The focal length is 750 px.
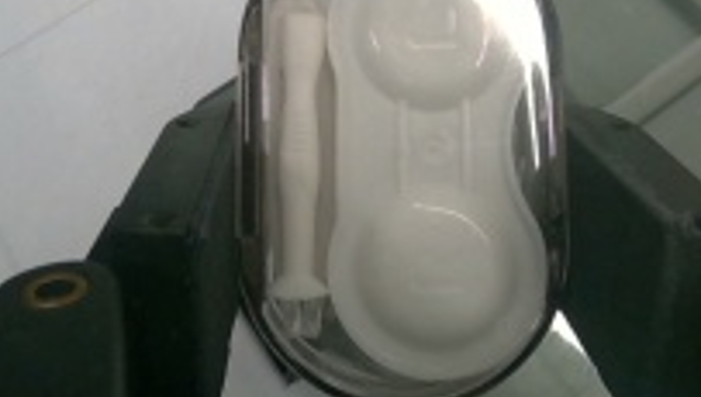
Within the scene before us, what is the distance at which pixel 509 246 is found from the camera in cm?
7.9

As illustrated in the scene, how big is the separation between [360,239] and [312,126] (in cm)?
1.3

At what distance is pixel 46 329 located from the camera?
0.063 m

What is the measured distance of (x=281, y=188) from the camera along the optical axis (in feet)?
0.262

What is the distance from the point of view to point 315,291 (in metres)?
0.079

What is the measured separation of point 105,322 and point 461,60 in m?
0.044

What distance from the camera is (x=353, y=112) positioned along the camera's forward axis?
7.9 cm

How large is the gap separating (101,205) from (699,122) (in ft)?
0.487

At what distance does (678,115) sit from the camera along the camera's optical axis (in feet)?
0.602

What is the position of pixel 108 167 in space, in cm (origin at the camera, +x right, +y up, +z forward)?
(-6.2, 0.8, 19.1)

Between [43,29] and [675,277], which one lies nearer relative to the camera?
[675,277]

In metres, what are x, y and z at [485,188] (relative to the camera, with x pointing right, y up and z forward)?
(0.014, 0.001, 0.079)

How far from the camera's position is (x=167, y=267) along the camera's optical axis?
2.77 inches

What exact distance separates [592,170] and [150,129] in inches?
5.33

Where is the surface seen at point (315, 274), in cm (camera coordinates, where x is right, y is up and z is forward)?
(-0.4, -0.8, 7.9)

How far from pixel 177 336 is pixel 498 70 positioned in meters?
0.042

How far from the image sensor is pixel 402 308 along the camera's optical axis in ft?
0.257

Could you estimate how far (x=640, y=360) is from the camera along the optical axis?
7.7cm

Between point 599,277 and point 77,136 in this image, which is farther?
point 77,136

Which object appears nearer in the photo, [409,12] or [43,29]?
[409,12]

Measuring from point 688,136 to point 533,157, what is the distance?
0.394 ft
